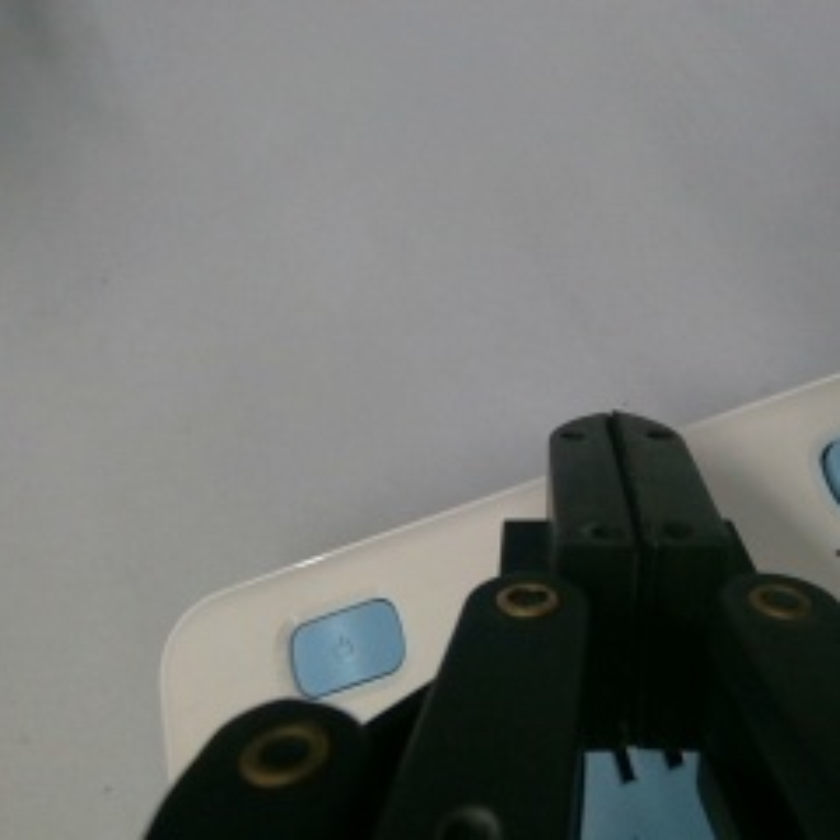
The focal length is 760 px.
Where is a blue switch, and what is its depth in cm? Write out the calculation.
Location: (348, 642)
Opposite edges: (295, 665), (401, 630)
Size in the image = sqrt((401 - 295)**2 + (665 - 630)**2) = 112 px
Physical size ~ 1.8 cm
Depth = focal length * physical size / size in the image = 760 * 1.8 / 112 = 12.2 cm
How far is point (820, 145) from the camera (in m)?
0.156
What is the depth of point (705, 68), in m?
0.168
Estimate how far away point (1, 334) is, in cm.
19.2
